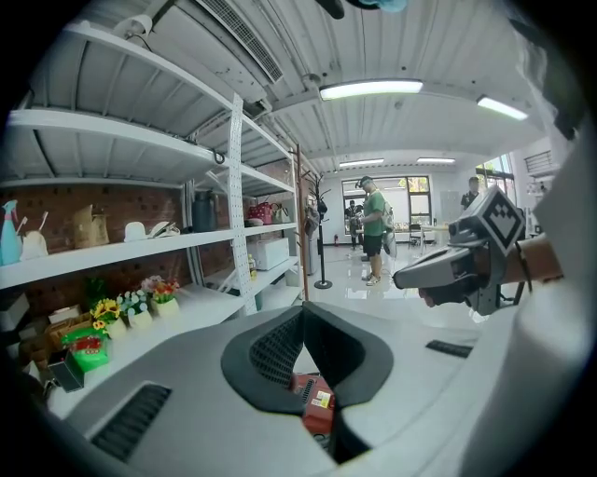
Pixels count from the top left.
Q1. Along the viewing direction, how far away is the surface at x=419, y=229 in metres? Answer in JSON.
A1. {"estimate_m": 3.36}

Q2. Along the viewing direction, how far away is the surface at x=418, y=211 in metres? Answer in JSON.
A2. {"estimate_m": 4.62}

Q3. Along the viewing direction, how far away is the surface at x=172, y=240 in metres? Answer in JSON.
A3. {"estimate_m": 0.44}

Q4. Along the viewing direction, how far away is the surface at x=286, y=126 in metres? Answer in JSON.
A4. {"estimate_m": 2.23}

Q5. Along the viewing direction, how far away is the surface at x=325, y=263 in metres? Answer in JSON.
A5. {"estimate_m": 3.36}

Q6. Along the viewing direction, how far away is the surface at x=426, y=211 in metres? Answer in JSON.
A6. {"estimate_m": 4.51}

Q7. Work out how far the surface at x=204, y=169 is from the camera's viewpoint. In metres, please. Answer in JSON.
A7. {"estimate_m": 0.69}

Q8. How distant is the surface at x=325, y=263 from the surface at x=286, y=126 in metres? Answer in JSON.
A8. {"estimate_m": 3.08}

